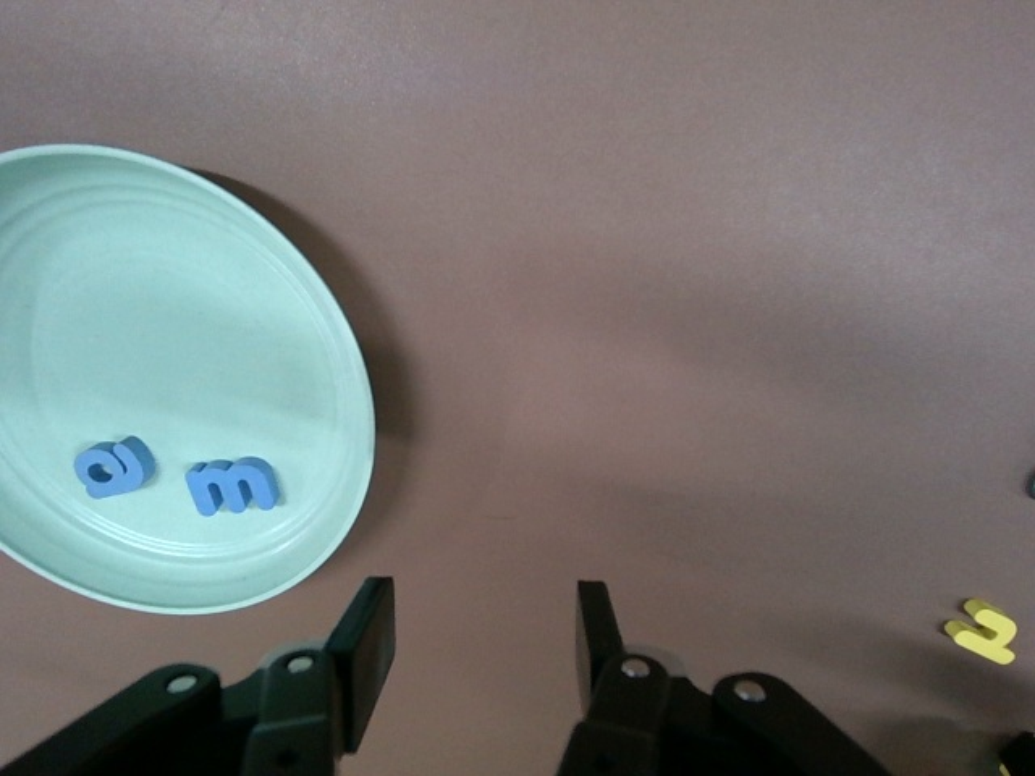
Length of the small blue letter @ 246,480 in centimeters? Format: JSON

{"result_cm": 4}

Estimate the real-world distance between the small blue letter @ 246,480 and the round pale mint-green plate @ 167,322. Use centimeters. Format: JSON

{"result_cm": 7}

